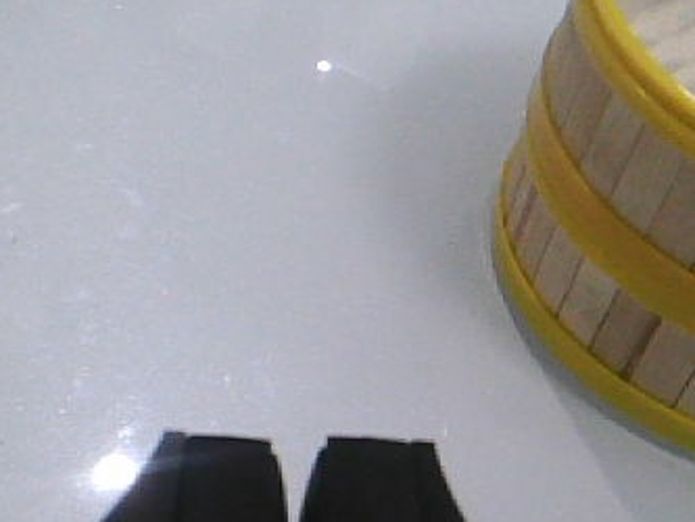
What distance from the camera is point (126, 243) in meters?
0.42

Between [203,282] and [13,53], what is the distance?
17.3cm

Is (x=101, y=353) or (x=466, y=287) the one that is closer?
(x=101, y=353)

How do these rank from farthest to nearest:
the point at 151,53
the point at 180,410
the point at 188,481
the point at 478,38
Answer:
the point at 478,38
the point at 151,53
the point at 180,410
the point at 188,481

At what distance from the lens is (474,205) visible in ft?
1.51

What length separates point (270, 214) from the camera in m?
0.44

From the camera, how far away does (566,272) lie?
1.262 feet

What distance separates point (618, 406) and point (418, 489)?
302mm

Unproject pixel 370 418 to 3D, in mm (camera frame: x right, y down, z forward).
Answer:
(8, 58, 373)

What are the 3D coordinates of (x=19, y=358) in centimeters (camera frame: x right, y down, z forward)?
(-12.0, 3.6, 36.9)

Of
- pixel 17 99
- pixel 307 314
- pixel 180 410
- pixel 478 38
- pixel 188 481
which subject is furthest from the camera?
pixel 478 38

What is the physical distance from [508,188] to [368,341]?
9.3 centimetres

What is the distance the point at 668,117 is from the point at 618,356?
0.10 metres

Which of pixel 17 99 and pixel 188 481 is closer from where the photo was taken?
pixel 188 481

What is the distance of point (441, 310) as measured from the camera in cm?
41.5

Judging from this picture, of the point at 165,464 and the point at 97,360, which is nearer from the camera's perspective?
the point at 165,464

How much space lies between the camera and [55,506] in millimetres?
331

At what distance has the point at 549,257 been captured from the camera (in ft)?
1.29

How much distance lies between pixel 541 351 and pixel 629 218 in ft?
0.26

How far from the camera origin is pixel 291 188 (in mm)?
453

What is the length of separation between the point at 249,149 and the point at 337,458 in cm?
37.0

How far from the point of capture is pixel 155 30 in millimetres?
520

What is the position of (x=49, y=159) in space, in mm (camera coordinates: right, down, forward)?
(-131, -44, 444)
